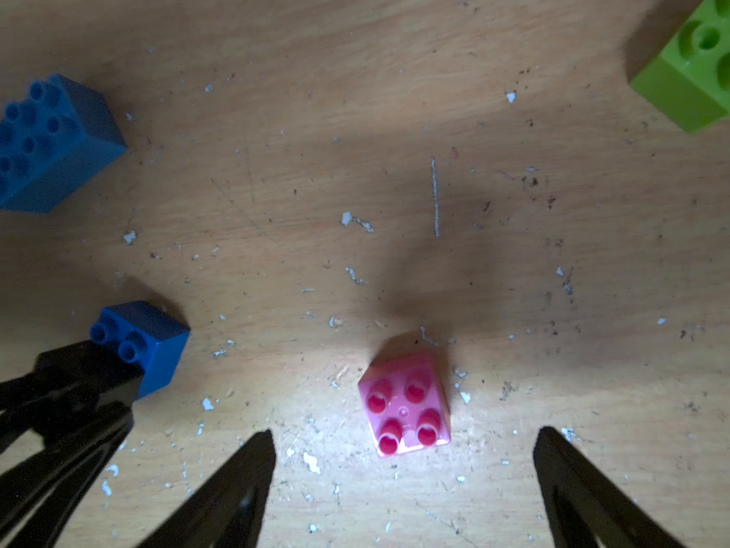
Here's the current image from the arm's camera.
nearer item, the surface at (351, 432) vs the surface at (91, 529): The surface at (351, 432).
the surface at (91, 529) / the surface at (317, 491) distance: 139 millimetres.
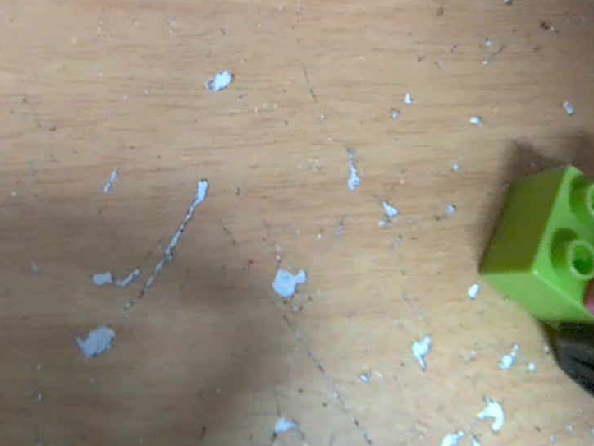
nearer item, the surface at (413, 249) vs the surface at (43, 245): The surface at (43, 245).
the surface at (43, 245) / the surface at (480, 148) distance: 127 millimetres.
